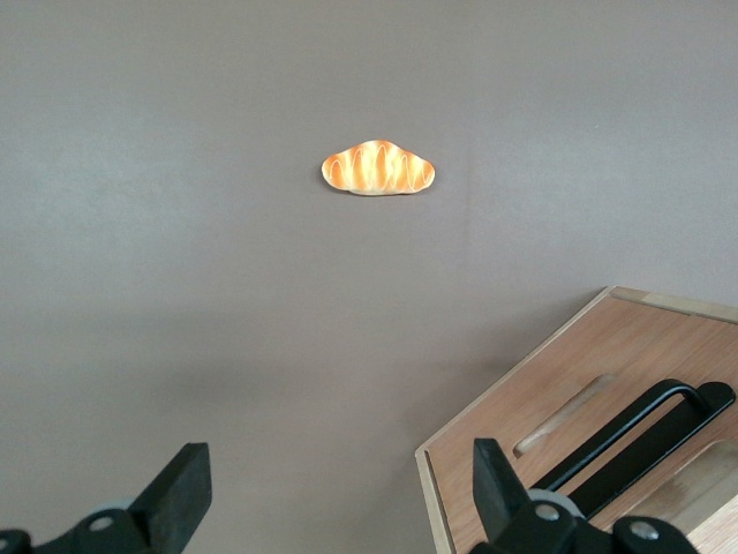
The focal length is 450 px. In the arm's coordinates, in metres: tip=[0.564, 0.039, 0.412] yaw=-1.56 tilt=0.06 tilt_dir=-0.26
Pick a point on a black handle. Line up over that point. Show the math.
Black handle: at (647, 439)
Going straight down, the gripper lands at: (356, 290)
Error right in the image ~ 0.217 m
Error up in the image ~ -0.083 m
Image right, in the arm's axes = (cos(yaw), sin(yaw)) = (cos(-1.56), sin(-1.56)) = (0.011, -1.000)
Image up, in the arm's axes = (-sin(yaw), cos(yaw)) = (1.000, 0.011)
Move = error right * image right + error up * image up = 0.217 * (0.011, -1.000) + (-0.083) * (1.000, 0.011) = (-0.081, -0.218) m
New position = tip + move = (0.564, 0.039) + (-0.081, -0.218) = (0.483, -0.179) m
Length of the move = sqrt((-0.081)**2 + (-0.218)**2) = 0.233 m
Lined up before moving (within 0.02 m)? 0.233 >= 0.02, so no
